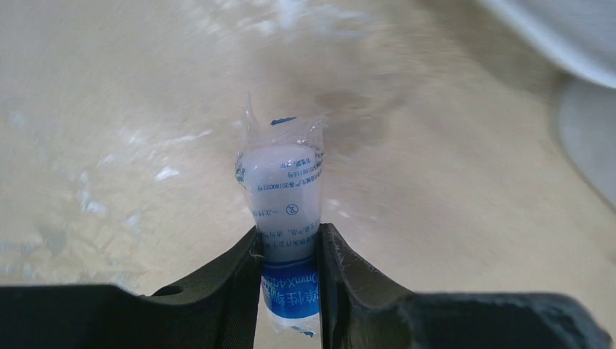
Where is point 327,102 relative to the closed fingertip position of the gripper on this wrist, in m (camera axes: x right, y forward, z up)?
(0.016, 0.027, 0.067)

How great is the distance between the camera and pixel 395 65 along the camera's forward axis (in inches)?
6.78

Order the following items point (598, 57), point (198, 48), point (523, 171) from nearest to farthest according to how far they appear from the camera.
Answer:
1. point (598, 57)
2. point (198, 48)
3. point (523, 171)

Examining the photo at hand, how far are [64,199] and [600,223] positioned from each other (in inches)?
14.18

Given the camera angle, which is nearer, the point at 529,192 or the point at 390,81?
the point at 390,81

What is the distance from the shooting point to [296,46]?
16.3cm

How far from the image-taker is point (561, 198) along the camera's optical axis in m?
0.22

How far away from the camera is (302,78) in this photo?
0.555ft

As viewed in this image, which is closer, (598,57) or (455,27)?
(598,57)

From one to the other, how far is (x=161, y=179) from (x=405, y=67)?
0.15m

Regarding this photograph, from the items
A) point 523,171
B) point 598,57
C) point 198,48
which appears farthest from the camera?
point 523,171

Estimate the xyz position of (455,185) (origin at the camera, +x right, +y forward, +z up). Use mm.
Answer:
(94, 203, -5)

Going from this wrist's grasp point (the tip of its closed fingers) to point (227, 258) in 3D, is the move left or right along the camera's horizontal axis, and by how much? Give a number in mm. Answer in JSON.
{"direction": "left", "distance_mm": 19}

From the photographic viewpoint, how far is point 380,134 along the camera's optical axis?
0.18m

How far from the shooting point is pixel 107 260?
0.19m

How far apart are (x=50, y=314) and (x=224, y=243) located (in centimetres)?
17.3

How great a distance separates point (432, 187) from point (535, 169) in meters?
0.07

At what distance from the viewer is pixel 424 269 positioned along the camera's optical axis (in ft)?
0.74

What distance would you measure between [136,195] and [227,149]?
0.06m

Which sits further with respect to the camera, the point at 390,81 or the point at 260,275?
the point at 390,81

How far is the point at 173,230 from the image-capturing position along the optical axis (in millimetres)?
192

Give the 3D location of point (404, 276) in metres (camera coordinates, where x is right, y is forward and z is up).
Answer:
(0.067, 0.225, -0.072)

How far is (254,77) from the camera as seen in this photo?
0.17 metres

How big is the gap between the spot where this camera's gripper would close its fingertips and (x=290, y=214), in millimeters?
27

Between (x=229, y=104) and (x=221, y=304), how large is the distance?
0.412ft

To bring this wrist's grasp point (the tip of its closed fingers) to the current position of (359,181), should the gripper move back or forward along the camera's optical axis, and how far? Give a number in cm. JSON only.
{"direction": "forward", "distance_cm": 4.6}

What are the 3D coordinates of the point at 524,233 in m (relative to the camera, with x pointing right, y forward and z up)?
(0.153, 0.224, -0.040)
